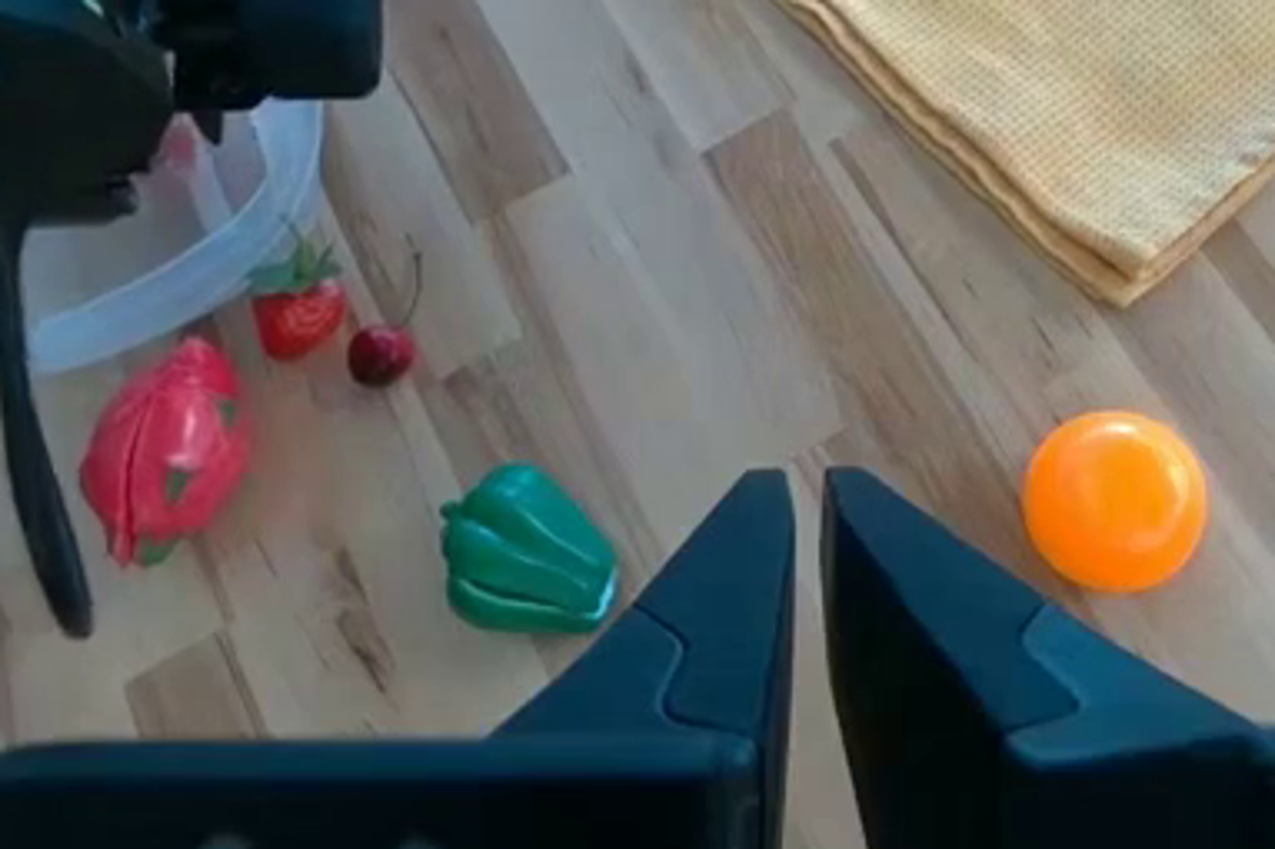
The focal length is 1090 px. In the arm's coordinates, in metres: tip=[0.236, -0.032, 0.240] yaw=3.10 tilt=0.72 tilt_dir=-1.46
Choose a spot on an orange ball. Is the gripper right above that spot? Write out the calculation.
Orange ball: at (1113, 501)
Where the gripper would land: (837, 667)
Offset right in the picture ≈ 0.086 m
Offset up in the picture ≈ 0.048 m
Picture right, in the arm's axes = (cos(yaw), sin(yaw)) = (cos(3.10), sin(3.10)) = (-0.999, 0.042)
Picture up, in the arm's axes = (-sin(yaw), cos(yaw)) = (-0.042, -0.999)
Move = offset right × picture right + offset up × picture up = 0.086 × (-0.999, 0.042) + 0.048 × (-0.042, -0.999) = (-0.088, -0.044) m
Goal = tip + move = (0.236, -0.032) + (-0.088, -0.044) = (0.148, -0.076) m
Length of the move = √((-0.088)² + (-0.044)²) = 0.098 m
Lined up (within 0.02 m)? 0.098 ≥ 0.02, so no
